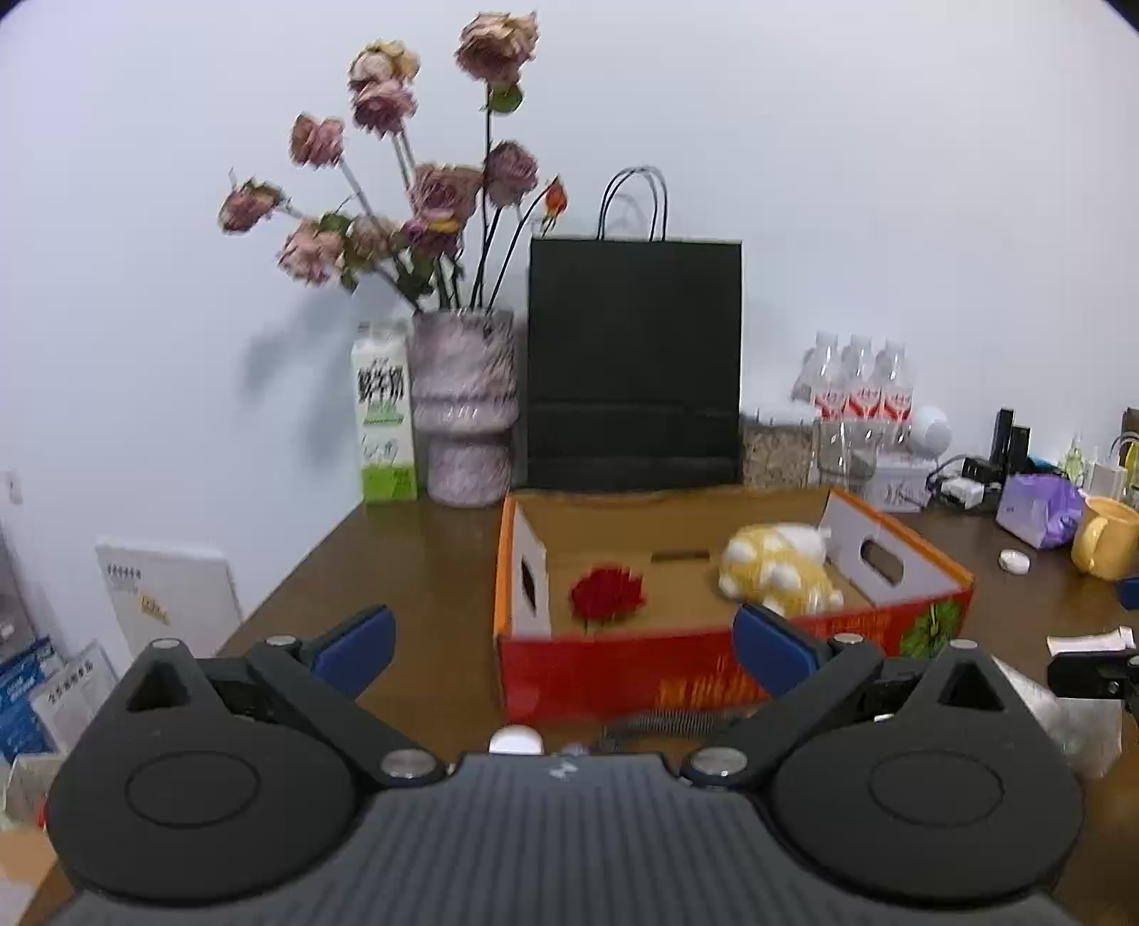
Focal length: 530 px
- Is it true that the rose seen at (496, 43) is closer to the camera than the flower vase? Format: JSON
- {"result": "yes"}
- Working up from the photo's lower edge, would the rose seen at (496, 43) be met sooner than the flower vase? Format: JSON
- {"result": "no"}
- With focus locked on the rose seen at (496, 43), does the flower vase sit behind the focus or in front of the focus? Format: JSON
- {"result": "behind the focus"}
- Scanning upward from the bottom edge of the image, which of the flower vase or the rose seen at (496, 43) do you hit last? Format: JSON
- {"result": "the rose"}
